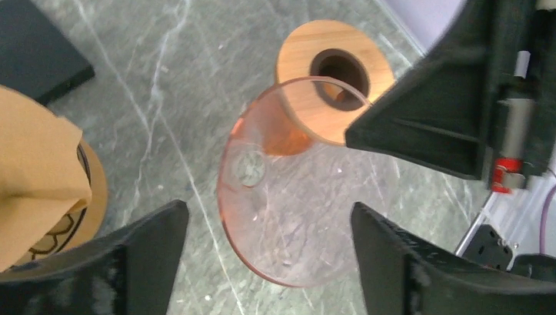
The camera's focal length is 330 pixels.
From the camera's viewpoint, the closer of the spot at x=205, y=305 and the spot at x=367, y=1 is the spot at x=205, y=305.
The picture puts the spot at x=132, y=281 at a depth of 4 inches.
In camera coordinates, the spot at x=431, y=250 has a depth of 4 inches.
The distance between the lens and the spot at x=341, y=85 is 12 inches.
